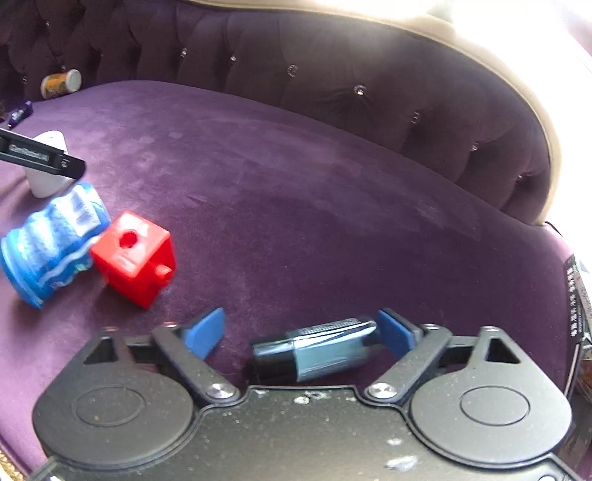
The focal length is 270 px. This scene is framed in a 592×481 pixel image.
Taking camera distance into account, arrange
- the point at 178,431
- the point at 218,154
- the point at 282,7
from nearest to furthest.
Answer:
the point at 178,431
the point at 218,154
the point at 282,7

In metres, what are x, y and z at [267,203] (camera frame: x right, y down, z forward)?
(-0.026, -0.028, 0.193)

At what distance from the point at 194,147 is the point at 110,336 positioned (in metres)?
0.19

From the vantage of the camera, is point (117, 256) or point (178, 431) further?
point (117, 256)

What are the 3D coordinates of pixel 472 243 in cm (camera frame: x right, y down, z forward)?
(15.9, 0.0, 22.6)

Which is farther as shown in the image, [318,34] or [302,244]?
[318,34]

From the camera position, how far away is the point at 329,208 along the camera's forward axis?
0.20m

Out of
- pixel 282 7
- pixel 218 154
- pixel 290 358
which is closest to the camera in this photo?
pixel 290 358

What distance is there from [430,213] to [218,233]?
0.18 meters

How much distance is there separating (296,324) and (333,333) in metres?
0.04

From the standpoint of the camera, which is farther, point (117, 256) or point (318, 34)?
point (318, 34)

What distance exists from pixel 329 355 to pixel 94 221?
143 millimetres

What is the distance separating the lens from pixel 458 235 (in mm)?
226

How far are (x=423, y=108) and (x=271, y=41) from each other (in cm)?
21.6

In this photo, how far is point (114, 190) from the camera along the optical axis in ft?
0.55

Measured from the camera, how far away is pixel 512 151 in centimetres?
28.2

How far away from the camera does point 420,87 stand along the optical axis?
0.28m

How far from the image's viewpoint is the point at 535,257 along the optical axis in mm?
249

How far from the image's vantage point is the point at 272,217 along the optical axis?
18.5 centimetres

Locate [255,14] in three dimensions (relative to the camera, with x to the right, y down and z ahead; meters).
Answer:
(-0.066, -0.315, 0.278)

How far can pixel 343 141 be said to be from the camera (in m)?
0.28

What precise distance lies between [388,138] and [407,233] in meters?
0.17

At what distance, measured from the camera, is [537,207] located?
1.028 ft
